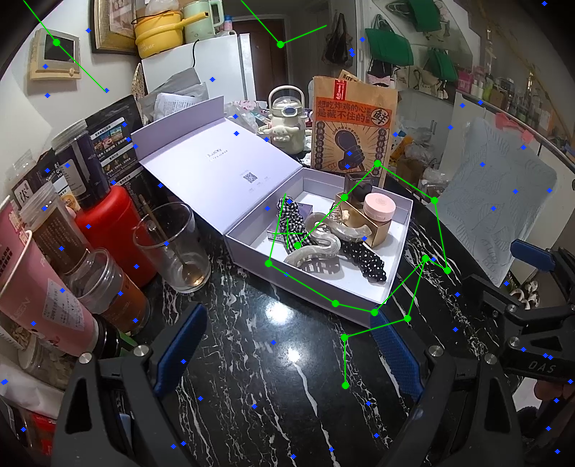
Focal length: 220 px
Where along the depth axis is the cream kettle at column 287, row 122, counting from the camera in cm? 50.5 cm
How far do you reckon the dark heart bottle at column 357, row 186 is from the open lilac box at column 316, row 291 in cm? 17.2 cm
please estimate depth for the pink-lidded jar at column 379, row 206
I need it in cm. 29.9 cm
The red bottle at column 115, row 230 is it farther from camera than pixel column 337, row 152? no
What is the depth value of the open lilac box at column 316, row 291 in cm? 25.6 cm
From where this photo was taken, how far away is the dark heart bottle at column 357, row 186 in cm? 31.8 cm
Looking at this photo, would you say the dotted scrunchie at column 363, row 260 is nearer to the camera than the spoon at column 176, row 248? no
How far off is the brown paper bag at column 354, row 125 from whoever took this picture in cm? 34.1 cm
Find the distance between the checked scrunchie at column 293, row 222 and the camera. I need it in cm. 32.7 cm
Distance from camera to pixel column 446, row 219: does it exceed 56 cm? yes
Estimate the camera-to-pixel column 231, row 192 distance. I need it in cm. 33.0 cm
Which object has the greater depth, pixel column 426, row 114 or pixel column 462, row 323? pixel column 426, row 114
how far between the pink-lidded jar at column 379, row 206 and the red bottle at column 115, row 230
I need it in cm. 37.2 cm
